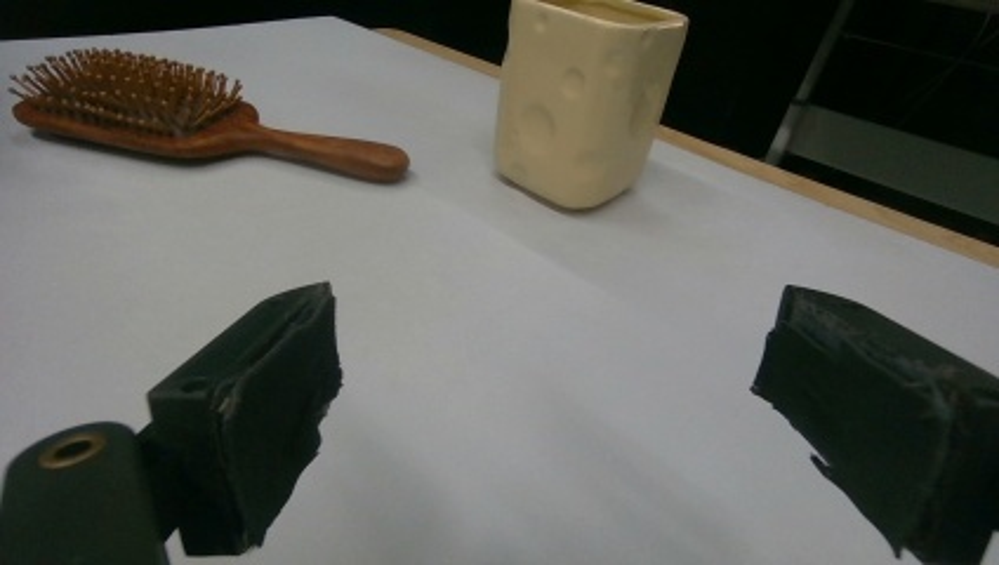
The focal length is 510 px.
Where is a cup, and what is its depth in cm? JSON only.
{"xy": [587, 100], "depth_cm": 27.2}
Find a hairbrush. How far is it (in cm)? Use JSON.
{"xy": [189, 114], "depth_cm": 30.6}
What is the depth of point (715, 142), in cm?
163.9
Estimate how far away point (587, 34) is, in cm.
25.6
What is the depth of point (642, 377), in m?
0.217
